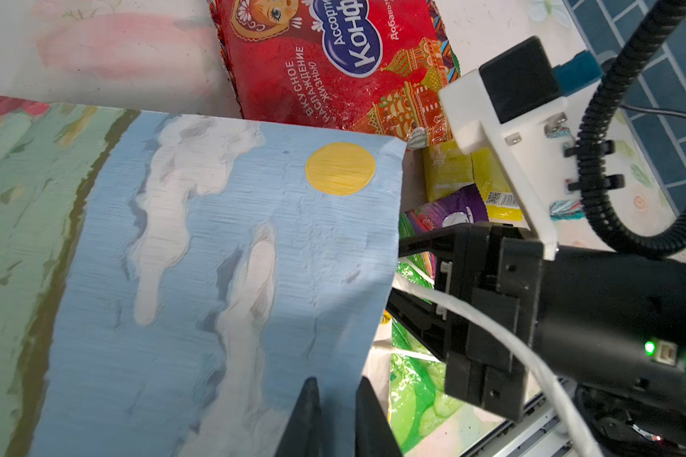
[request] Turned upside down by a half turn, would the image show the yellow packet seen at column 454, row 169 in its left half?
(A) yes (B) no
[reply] (A)
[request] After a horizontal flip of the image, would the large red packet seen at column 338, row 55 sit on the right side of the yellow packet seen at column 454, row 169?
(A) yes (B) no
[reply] (A)
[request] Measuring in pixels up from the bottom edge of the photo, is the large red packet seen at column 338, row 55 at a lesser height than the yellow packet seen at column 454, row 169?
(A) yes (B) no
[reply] (B)
